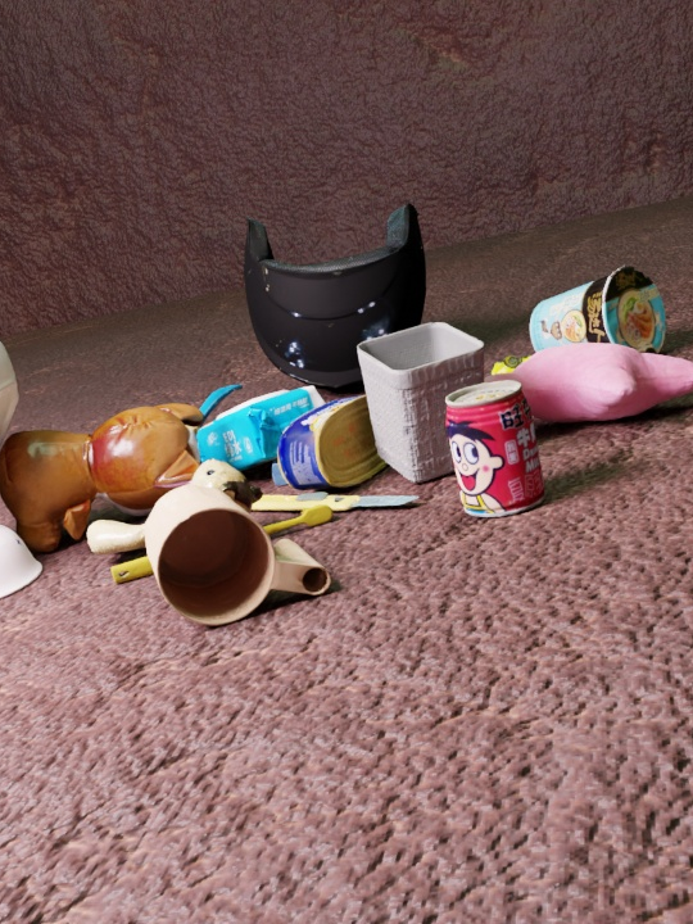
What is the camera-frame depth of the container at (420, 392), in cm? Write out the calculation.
Edges: (421, 323), (420, 483)
True size parallel to the image plane ≈ 14.3 cm
Size in the image = √((421 − 420)² + (483 − 323)²) = 160 px
Focal length ≈ 1180 px
Depth = focal length × true size ÷ size in the image = 1180 × 14.3 ÷ 160 = 105.5 cm
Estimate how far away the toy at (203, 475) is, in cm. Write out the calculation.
Edges: (85, 537), (246, 479)
True size parallel to the image plane ≈ 14.5 cm
Size in the image = √((246 − 85)² + (537 − 479)²) = 171 px
Depth = focal length × true size ÷ size in the image = 1180 × 14.5 ÷ 171 = 100.1 cm
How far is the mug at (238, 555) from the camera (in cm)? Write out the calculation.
Edges: (175, 489), (319, 596)
True size parallel to the image plane ≈ 13.1 cm
Size in the image = √((319 − 175)² + (596 − 489)²) = 179 px
Depth = focal length × true size ÷ size in the image = 1180 × 13.1 ÷ 179 = 86.4 cm
